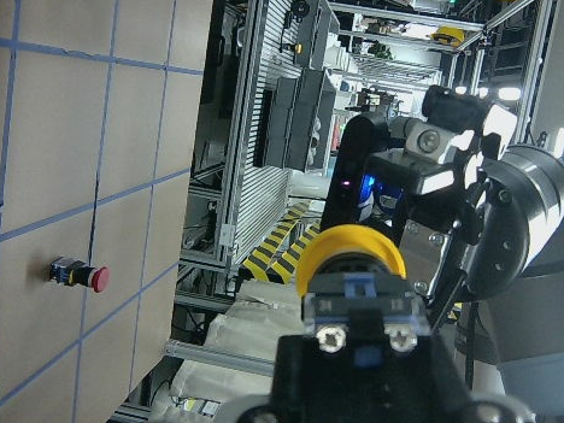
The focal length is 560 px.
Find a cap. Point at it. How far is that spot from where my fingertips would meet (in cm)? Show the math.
Where the fingertips would meet: pixel (358, 367), depth ≈ 16.0 cm
Cap: pixel (351, 253), depth ≈ 18.2 cm
Forward = object depth - fingertip depth = 18.2 - 16.0 = 2.2 cm
Right of the fingertips ≈ -0.1 cm
Down from the fingertips ≈ -2.9 cm
Straight-line distance = sqrt(forward^2 + right^2 + down^2) = sqrt(2.2^2 + (-0.1)^2 + (-2.9)^2) = 3.6 cm
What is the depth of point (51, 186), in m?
0.791
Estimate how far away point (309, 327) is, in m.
0.130
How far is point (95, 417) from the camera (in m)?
1.081
